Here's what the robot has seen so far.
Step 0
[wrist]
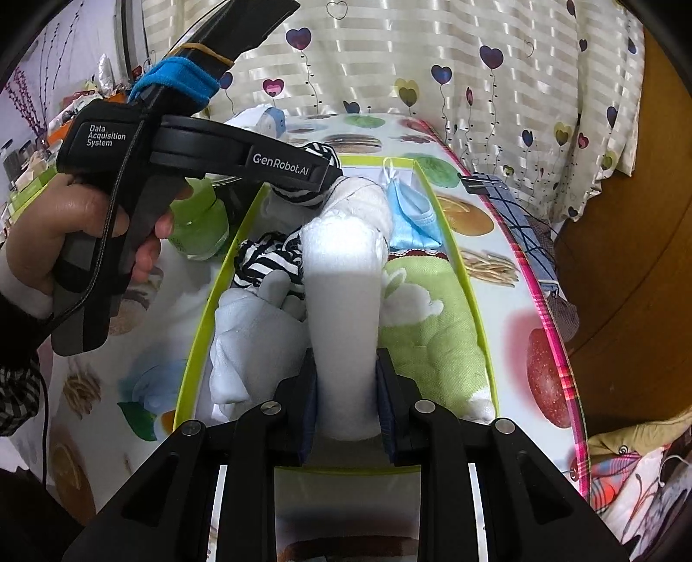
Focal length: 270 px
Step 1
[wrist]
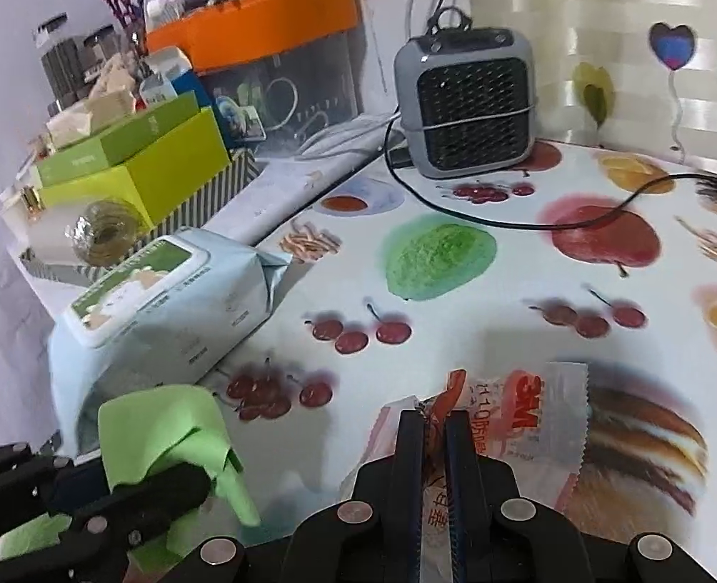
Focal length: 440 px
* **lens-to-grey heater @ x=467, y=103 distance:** 13 inches.
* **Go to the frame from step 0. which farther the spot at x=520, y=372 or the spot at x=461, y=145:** The spot at x=461, y=145.
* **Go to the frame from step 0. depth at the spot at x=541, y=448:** 4 inches.
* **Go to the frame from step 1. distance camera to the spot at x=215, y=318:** 10 inches.
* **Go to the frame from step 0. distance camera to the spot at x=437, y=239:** 7 inches.
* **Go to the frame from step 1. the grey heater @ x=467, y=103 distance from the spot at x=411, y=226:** 4 inches.
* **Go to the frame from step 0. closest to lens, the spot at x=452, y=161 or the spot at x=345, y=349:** The spot at x=345, y=349.
